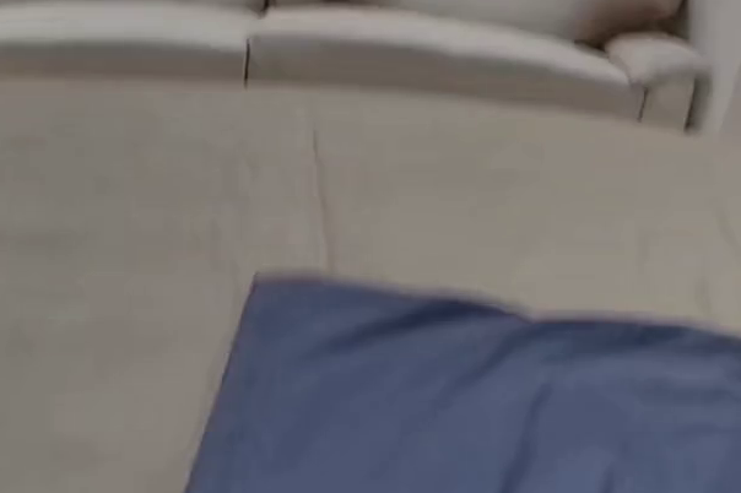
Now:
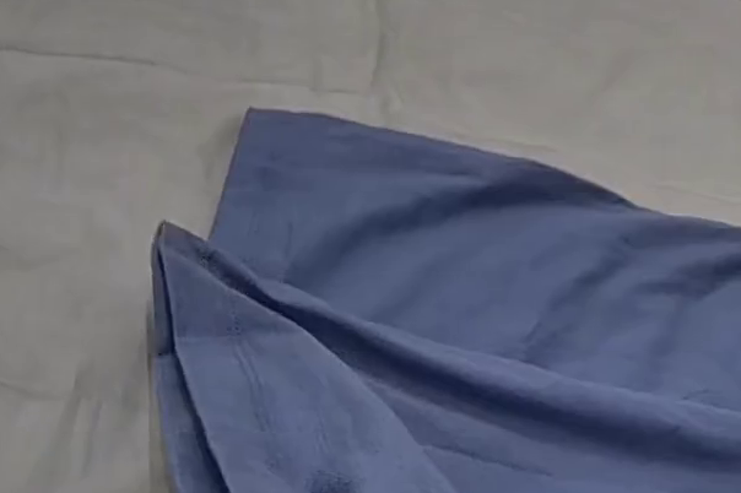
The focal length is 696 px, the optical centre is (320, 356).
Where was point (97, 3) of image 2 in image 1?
[111, 246]
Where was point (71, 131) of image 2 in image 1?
[113, 353]
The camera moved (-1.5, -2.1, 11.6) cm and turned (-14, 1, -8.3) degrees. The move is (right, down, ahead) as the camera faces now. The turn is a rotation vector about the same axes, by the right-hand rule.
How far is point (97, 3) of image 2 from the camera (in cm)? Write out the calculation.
Match in image 1: (111, 246)
Lens distortion: too large to triangulate
Depth by eye: about 39.5 cm
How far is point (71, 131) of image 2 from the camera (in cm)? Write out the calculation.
Match in image 1: (113, 353)
Lens distortion: too large to triangulate
Depth by eye: about 31.2 cm
